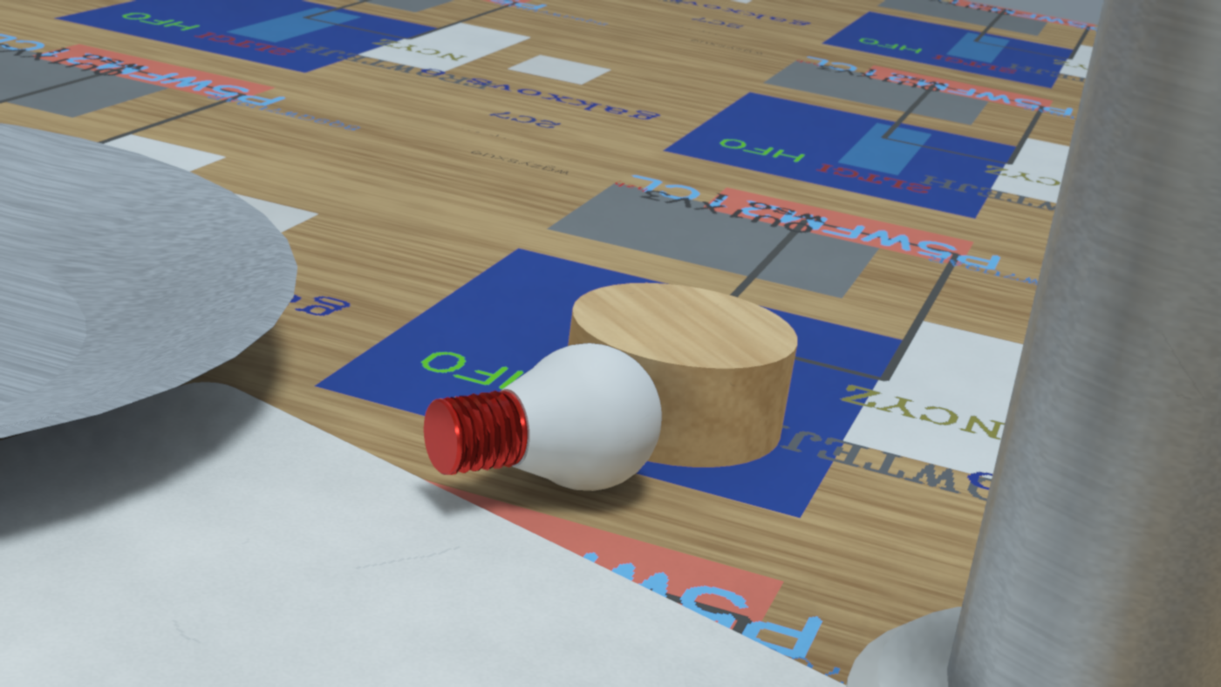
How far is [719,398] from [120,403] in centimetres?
13.6

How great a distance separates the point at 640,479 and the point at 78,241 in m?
0.18

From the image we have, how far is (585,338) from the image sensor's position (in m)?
0.41

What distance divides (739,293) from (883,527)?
0.15 metres

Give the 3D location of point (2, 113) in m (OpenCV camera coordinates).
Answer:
(-0.213, -0.080, 0.600)

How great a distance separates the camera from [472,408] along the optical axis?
1.185ft

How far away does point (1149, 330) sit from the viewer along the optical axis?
0.713 ft

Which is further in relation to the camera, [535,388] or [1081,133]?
[535,388]

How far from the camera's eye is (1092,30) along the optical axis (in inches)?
42.56

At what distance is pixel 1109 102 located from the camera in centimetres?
21.9

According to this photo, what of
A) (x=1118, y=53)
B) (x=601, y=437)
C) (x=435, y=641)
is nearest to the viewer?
(x=1118, y=53)

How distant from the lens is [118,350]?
40.3 cm

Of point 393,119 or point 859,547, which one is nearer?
point 859,547

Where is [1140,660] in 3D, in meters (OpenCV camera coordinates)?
(0.072, 0.043, 0.232)

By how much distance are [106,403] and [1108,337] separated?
201 millimetres

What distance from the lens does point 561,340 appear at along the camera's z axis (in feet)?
1.54

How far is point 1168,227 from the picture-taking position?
21.3 centimetres
